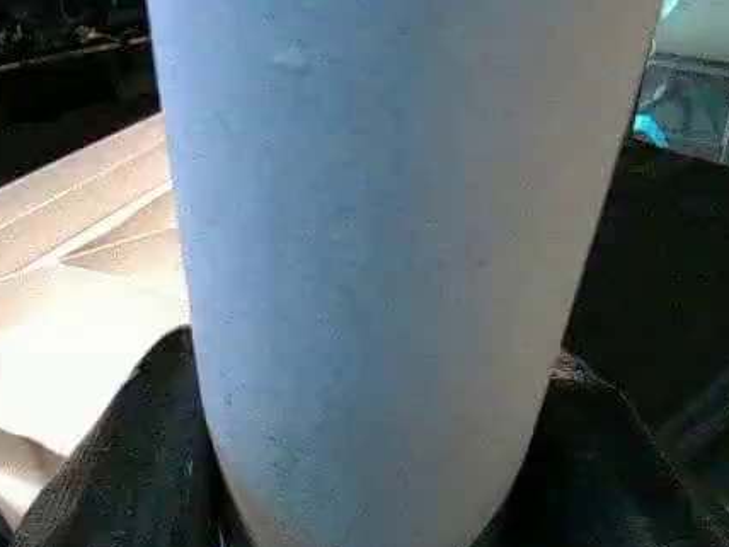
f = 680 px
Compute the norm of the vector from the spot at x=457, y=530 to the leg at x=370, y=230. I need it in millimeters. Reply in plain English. Roughly 39 mm.
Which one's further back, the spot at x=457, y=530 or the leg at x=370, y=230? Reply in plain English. Probably the spot at x=457, y=530.
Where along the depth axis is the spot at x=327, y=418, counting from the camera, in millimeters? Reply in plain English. The spot at x=327, y=418 sits about 60 mm away.
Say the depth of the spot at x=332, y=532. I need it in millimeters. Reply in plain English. It's roughly 68 mm from the lens.
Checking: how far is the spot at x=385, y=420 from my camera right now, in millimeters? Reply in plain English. 60 mm.
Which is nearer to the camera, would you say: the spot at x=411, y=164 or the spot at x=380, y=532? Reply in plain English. The spot at x=411, y=164 is closer to the camera.
